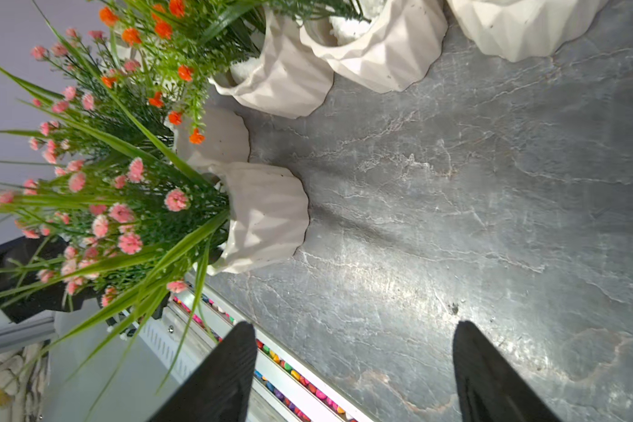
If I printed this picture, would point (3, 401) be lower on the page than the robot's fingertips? yes
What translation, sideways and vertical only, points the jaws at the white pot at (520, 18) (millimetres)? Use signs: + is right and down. (83, -81)
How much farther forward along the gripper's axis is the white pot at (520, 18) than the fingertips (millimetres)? 107
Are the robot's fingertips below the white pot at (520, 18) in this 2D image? yes
